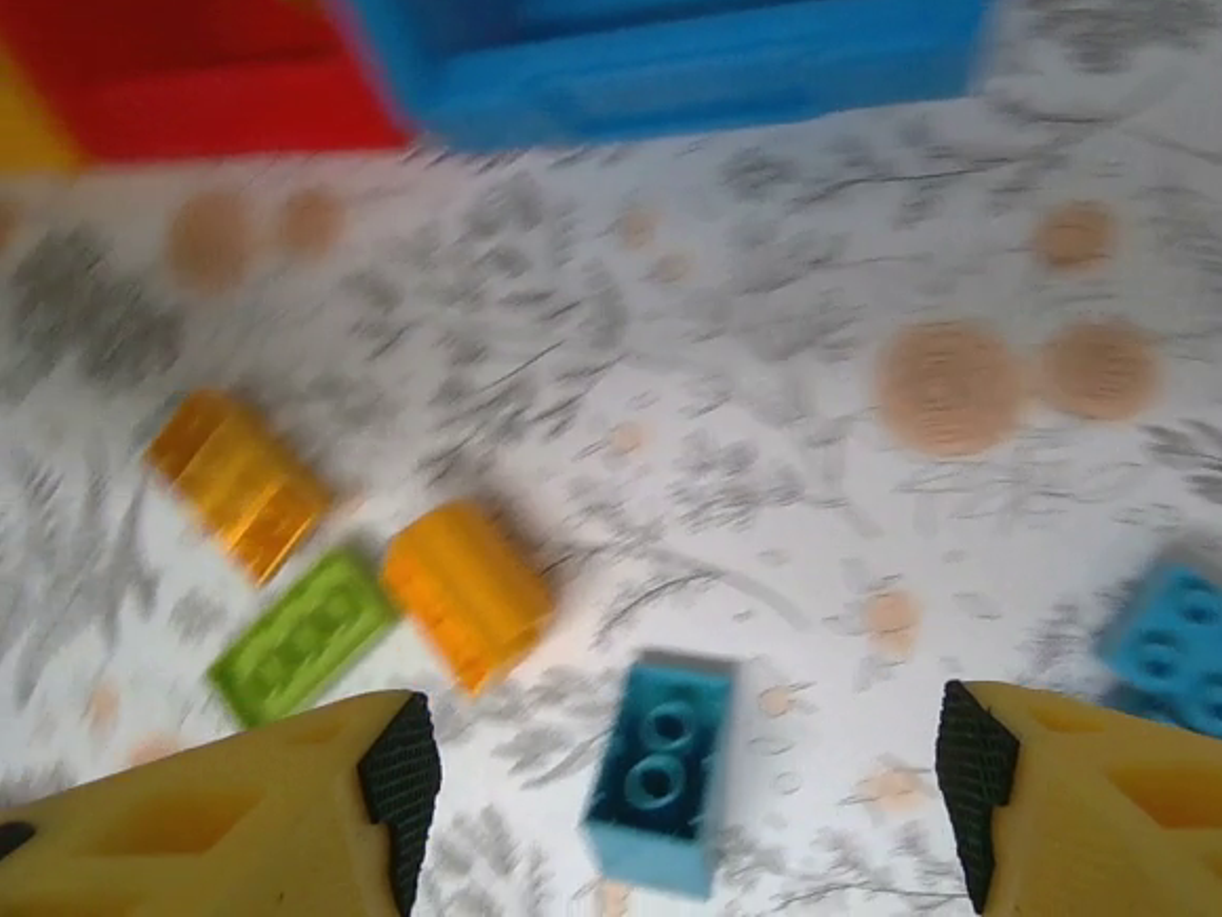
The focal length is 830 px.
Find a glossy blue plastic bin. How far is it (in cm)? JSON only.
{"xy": [517, 26], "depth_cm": 26.7}
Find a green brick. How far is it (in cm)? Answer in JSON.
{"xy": [336, 612], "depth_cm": 26.2}
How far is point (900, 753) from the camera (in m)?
0.23
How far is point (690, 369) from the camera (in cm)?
25.2
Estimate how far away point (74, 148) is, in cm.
27.1
